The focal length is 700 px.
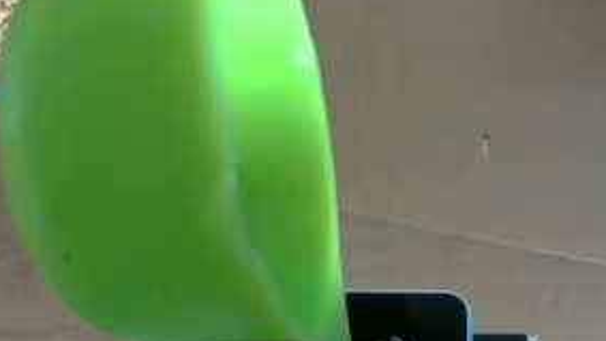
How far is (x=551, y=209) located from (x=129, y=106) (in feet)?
2.419

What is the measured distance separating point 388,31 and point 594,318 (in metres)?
0.399

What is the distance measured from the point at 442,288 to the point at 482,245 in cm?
6.5

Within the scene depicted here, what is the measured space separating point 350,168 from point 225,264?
738 mm

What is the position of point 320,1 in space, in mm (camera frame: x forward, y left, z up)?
(858, -23, 209)

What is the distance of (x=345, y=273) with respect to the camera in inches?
31.17

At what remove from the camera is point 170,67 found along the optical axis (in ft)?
0.234

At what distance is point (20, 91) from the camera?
7.3cm

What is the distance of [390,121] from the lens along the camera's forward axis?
805 millimetres

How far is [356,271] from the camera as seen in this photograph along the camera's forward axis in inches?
31.06

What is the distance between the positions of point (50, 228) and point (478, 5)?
789 millimetres

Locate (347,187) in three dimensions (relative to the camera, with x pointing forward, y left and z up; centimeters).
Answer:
(80.5, -5.4, -2.0)

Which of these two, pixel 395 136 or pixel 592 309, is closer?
pixel 592 309

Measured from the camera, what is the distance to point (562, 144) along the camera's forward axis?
0.753 m

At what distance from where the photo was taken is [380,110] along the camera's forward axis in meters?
0.811

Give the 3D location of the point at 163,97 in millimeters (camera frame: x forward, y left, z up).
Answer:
(71, 14, 7)

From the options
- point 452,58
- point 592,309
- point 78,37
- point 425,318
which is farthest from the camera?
point 452,58

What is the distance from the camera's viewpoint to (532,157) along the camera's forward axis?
75.9 cm

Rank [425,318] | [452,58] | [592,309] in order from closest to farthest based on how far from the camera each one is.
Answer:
[425,318], [592,309], [452,58]

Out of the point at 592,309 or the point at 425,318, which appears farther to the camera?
the point at 592,309

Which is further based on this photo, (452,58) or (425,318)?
(452,58)

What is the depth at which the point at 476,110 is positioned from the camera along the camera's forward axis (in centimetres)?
78.1
